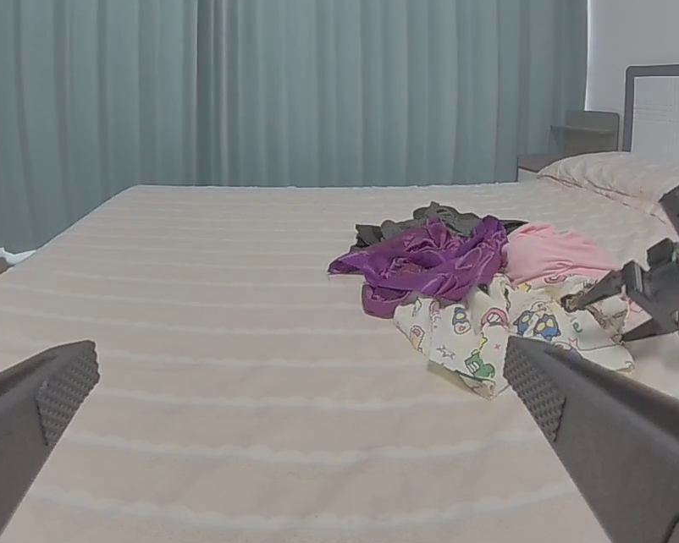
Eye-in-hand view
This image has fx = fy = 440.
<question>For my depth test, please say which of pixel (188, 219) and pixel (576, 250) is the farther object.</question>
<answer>pixel (188, 219)</answer>
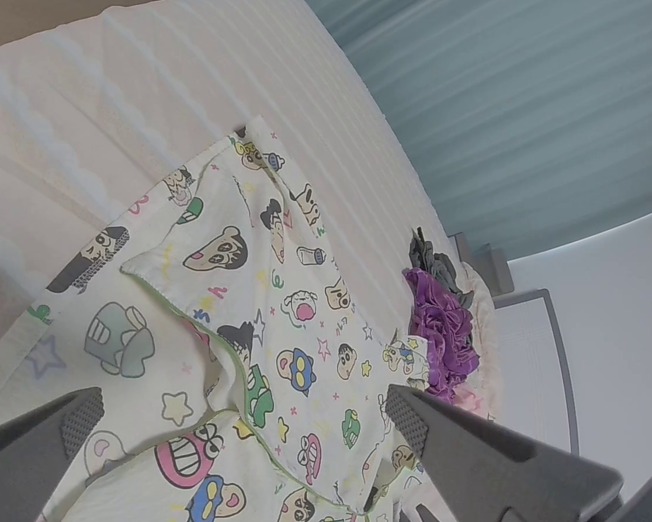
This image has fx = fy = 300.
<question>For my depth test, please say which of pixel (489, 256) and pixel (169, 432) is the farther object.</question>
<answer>pixel (489, 256)</answer>
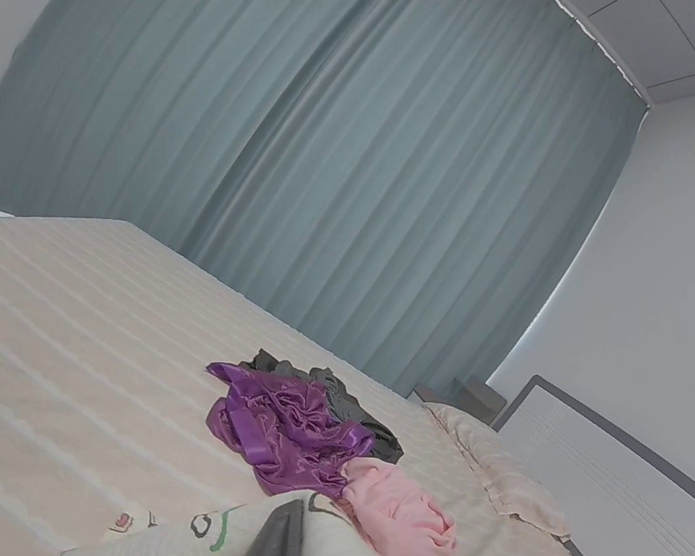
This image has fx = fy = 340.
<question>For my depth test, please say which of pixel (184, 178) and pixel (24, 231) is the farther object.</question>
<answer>pixel (184, 178)</answer>
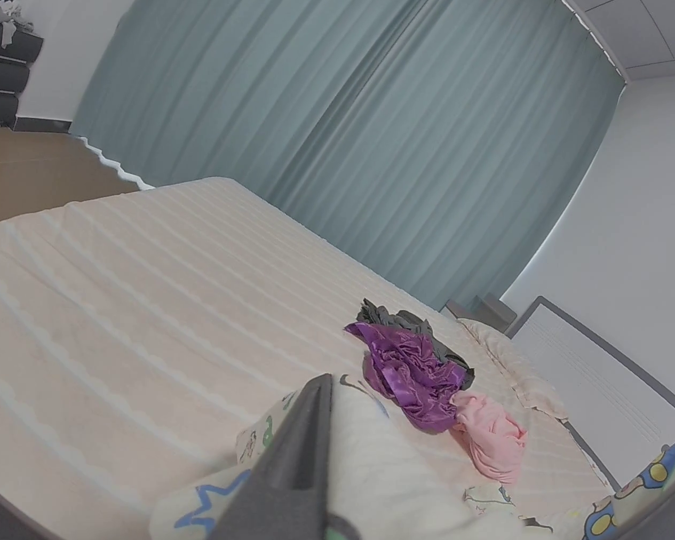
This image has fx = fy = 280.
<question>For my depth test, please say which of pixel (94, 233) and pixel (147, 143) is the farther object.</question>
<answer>pixel (147, 143)</answer>
